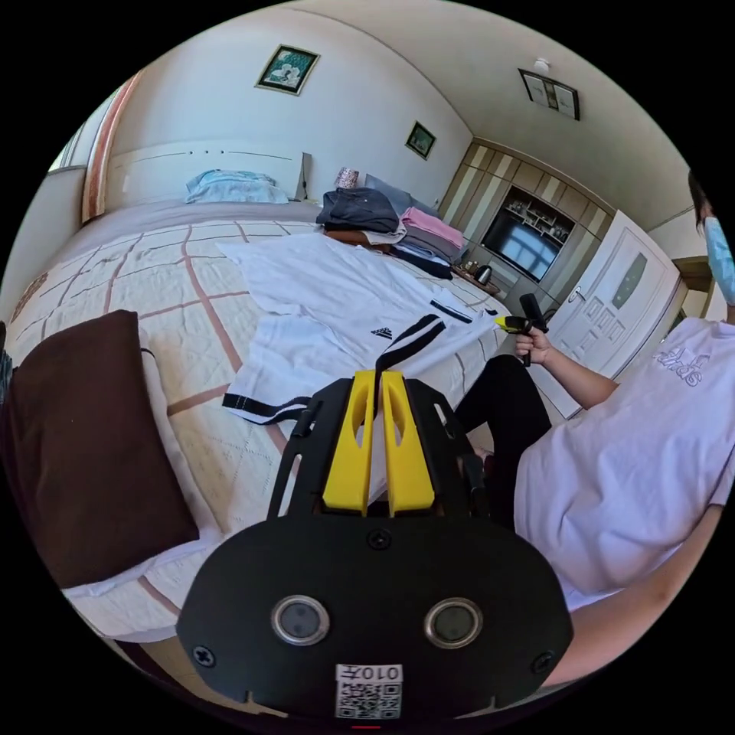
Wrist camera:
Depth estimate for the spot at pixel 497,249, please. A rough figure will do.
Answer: 322 cm
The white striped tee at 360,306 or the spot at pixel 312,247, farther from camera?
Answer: the spot at pixel 312,247
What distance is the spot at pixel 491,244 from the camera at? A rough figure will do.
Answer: 324 cm
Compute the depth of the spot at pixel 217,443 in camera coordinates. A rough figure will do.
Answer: 16 cm
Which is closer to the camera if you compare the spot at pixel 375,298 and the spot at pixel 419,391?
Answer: the spot at pixel 419,391
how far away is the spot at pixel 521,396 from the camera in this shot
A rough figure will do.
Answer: 55 cm
